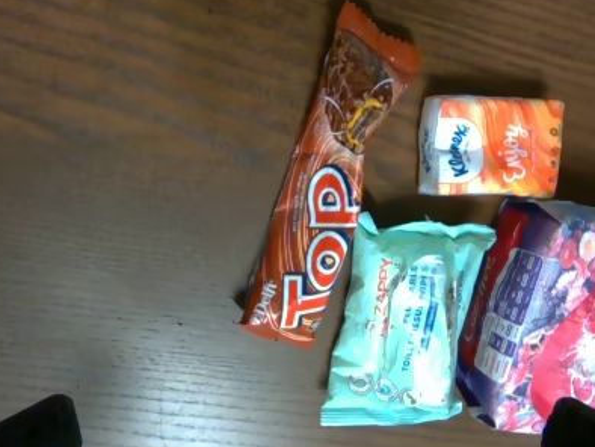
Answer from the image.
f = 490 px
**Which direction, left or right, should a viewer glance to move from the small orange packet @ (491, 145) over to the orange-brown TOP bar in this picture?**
Left.

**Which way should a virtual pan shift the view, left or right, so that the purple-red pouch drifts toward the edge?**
Left.

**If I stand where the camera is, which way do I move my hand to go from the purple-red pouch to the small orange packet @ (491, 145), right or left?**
Left.

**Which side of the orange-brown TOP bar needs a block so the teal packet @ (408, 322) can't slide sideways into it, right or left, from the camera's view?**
Right.

